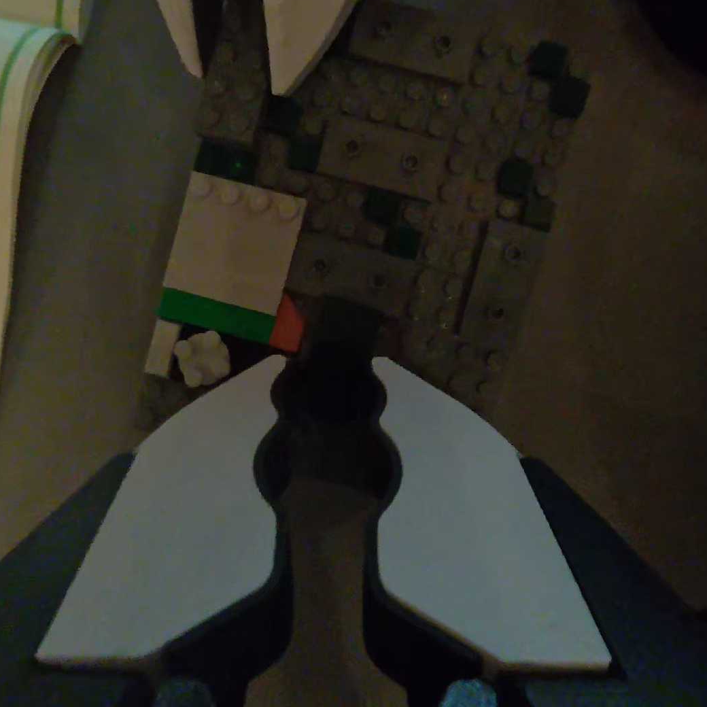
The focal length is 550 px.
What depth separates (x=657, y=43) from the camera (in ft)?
0.667

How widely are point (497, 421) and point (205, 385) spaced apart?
0.093 metres

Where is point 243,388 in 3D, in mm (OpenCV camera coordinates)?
(-23, 8, 110)

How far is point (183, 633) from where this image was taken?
61 millimetres

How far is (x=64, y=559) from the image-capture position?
0.231ft

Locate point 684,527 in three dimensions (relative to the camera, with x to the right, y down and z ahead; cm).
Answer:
(10.4, 5.6, 17.2)

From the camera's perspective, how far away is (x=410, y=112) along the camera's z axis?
153 mm

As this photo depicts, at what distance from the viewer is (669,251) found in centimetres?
18.9

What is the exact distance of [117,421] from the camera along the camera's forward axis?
0.574 ft

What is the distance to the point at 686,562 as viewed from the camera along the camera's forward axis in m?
0.170

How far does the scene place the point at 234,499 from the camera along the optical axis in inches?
3.24

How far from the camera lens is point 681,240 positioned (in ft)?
0.623

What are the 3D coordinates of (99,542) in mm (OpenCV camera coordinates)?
(-36, 27, 73)
